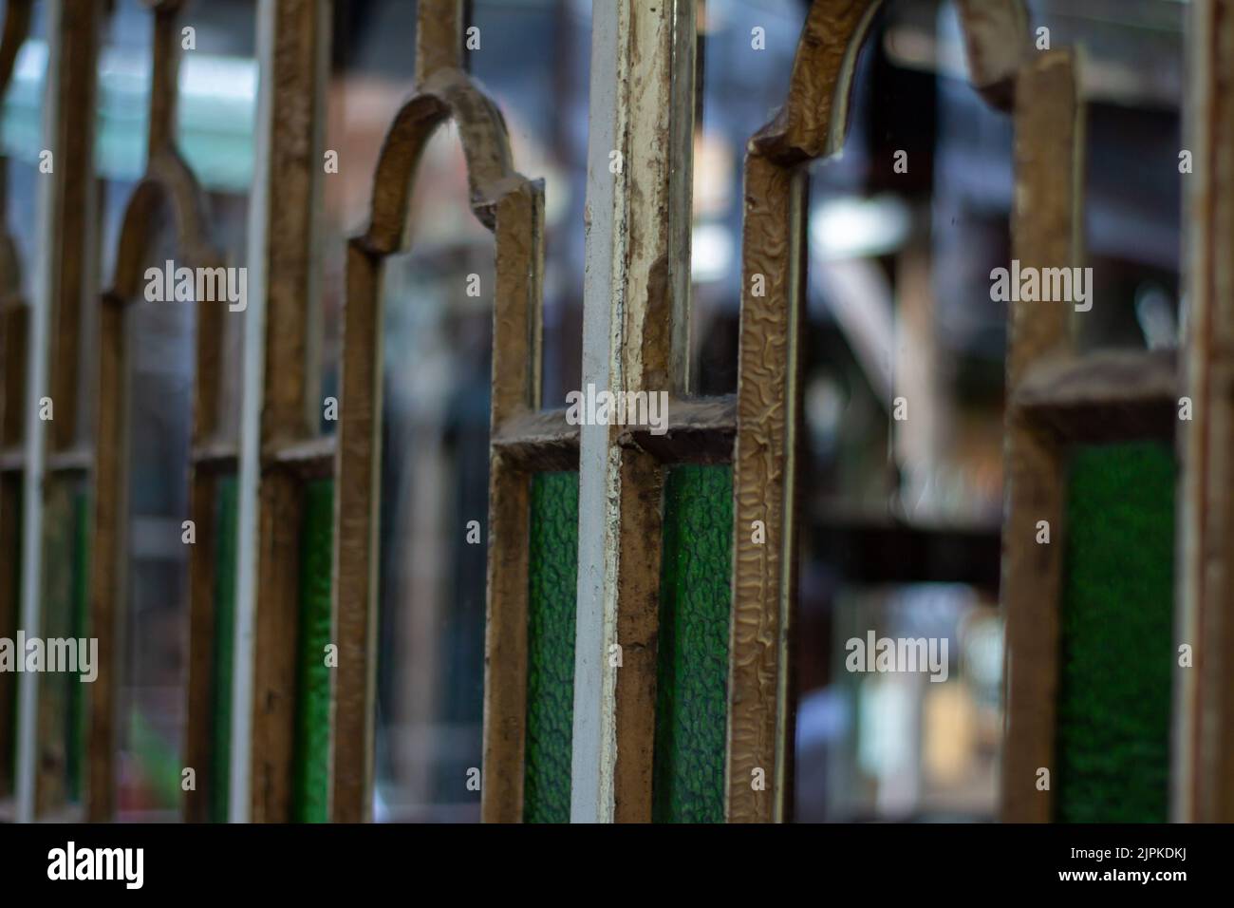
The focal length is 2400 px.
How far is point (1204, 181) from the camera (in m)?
1.19
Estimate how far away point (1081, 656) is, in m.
1.28
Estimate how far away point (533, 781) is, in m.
1.73
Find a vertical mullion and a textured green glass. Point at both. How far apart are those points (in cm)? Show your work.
Vertical mullion: at (1027, 440), depth ≈ 128.7 cm
Textured green glass: at (1114, 635), depth ≈ 126.3 cm
Difference in the image plane ≈ 11.1 cm
Depth difference = 128.7 - 126.3 = 2.4 cm
Total distance = sqrt(difference in the image plane^2 + depth difference^2) = sqrt(11.1^2 + 2.4^2) = 11.4 cm
